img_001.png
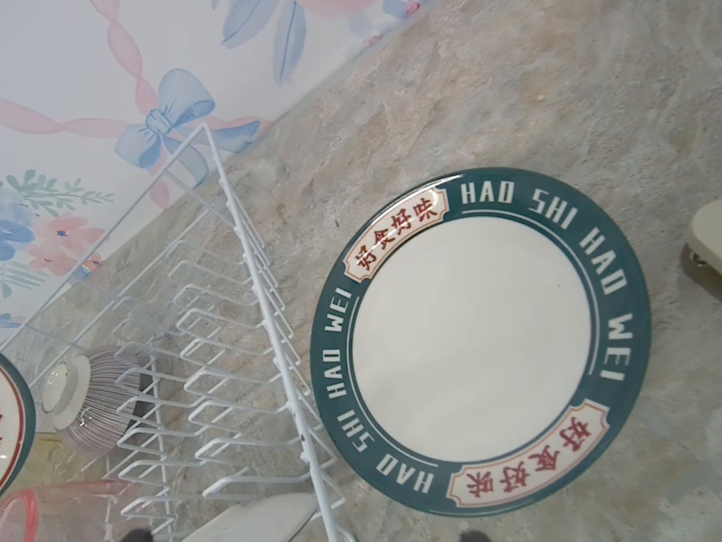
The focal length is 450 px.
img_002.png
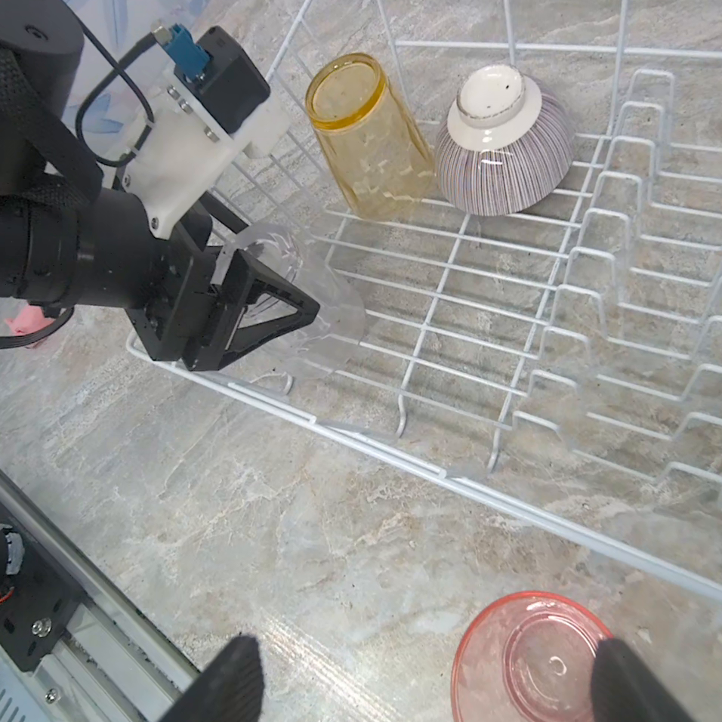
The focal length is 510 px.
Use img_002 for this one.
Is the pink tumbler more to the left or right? Right.
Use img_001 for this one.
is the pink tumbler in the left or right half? Left.
